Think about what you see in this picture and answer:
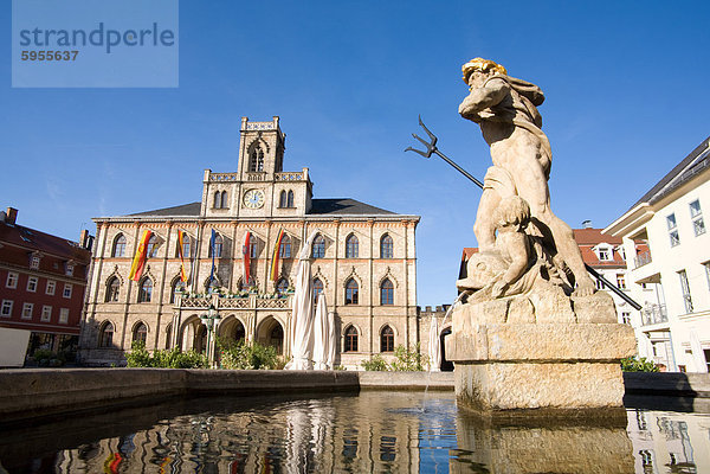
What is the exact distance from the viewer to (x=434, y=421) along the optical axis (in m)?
3.54

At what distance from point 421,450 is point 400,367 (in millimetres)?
15471

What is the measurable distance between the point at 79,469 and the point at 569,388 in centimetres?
320

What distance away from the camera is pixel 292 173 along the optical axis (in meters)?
32.1

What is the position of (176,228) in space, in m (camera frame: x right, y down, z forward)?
(-13.58, -0.68, 31.36)

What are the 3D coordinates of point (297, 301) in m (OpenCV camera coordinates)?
(-1.98, 2.23, 14.20)

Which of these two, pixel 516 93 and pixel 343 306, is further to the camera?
pixel 343 306

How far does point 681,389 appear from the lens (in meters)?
6.08

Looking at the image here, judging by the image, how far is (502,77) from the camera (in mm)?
4516

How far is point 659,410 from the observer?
4.18 m

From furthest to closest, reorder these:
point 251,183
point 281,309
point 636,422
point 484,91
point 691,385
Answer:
point 251,183, point 281,309, point 691,385, point 484,91, point 636,422

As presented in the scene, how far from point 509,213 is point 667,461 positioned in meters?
2.06

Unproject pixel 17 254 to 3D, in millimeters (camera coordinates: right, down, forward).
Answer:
(-28848, 1465, 35125)

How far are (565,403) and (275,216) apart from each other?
28999mm

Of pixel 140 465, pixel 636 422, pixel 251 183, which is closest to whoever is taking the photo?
pixel 140 465

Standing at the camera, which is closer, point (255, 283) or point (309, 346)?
point (309, 346)

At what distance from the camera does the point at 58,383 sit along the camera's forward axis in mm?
3611

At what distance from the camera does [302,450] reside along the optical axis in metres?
2.40

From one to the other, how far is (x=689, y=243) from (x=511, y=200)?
53.4 feet

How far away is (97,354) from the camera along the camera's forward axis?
28812mm

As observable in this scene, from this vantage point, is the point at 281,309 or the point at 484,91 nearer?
the point at 484,91

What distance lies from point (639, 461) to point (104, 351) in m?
33.5

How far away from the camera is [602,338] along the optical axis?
320 centimetres
